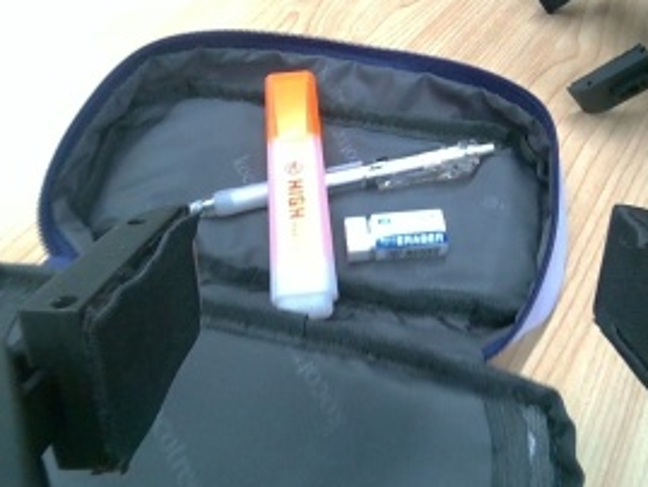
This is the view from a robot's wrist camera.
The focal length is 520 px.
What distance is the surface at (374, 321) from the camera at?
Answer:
Approx. 20.7cm
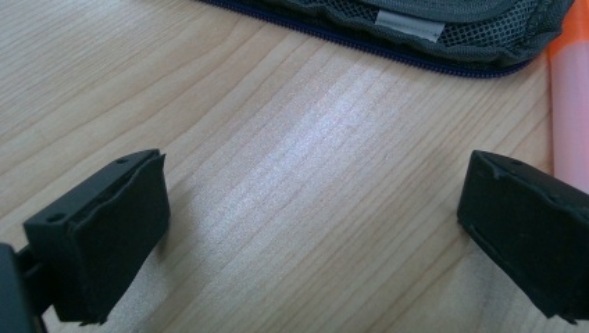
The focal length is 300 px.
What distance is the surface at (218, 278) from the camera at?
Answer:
Approx. 9.1cm
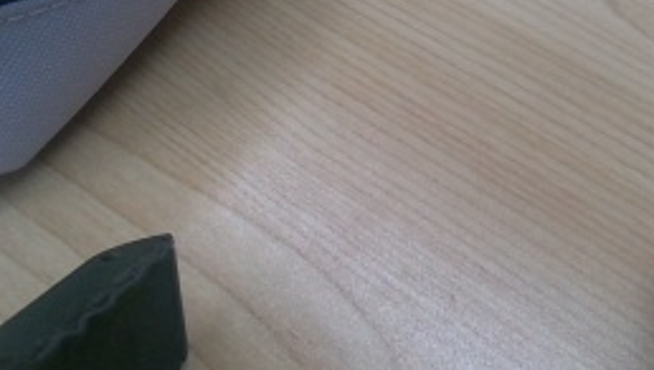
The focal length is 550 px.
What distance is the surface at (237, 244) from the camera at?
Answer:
Approx. 10.9cm
